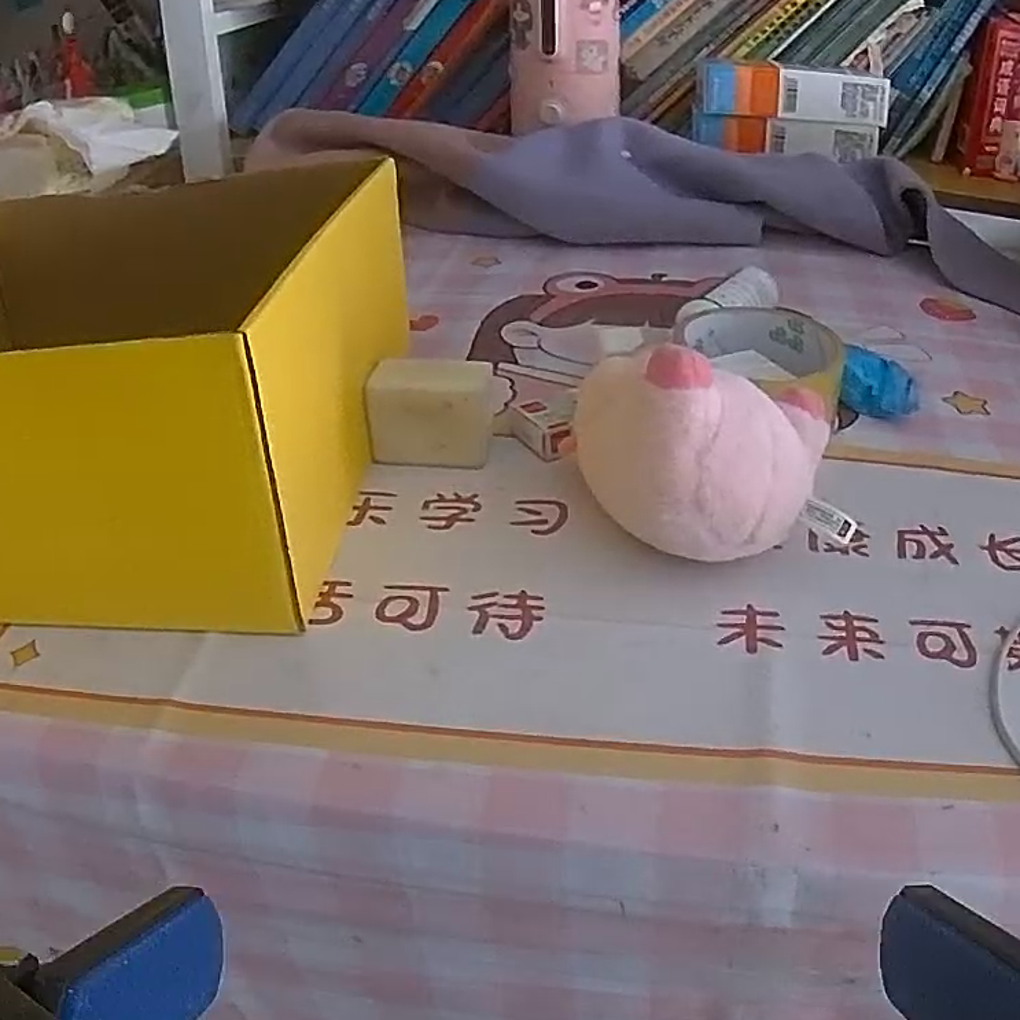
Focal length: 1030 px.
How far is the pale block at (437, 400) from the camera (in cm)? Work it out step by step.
True span: about 4.7 cm
Opposite edges: (433, 465), (440, 359)
Span in the image = sqrt((440 - 433)^2 + (465 - 359)^2) = 106 px
Depth = focal length * true span / span in the image = 1030 * 4.7 / 106 = 45.7 cm
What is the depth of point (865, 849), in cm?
28.8
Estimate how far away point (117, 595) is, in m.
0.35
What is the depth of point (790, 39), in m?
0.69
